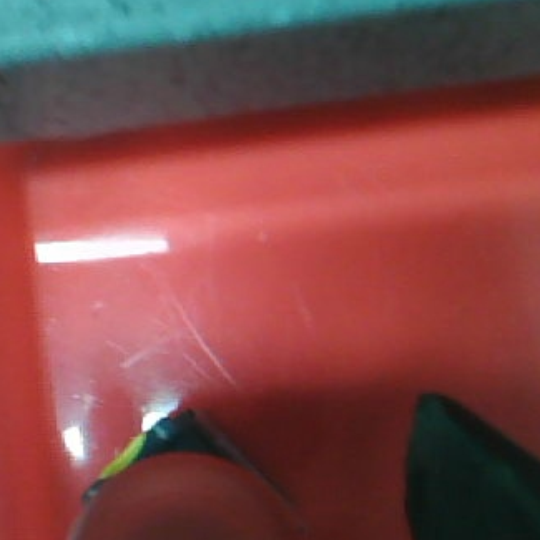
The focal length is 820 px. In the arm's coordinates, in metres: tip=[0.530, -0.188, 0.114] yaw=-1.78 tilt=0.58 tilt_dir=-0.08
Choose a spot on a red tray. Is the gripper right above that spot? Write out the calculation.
Red tray: pixel (286, 273)
Where the gripper would land: (176, 462)
Error right in the image ≈ 0.023 m
Error up in the image ≈ 0.041 m
Image right, in the arm's axes = (cos(yaw), sin(yaw)) = (cos(-1.78), sin(-1.78)) = (-0.208, -0.978)
Image up, in the arm's axes = (-sin(yaw), cos(yaw)) = (0.978, -0.208)
Move = error right · image right + error up · image up = 0.023 · (-0.208, -0.978) + 0.041 · (0.978, -0.208) = (0.035, -0.031) m
New position = tip + move = (0.530, -0.188) + (0.035, -0.031) = (0.565, -0.219) m
Length of the move = √(0.035² + (-0.031)²) = 0.047 m
Lined up (within 0.02 m)? 0.047 ≥ 0.02, so no
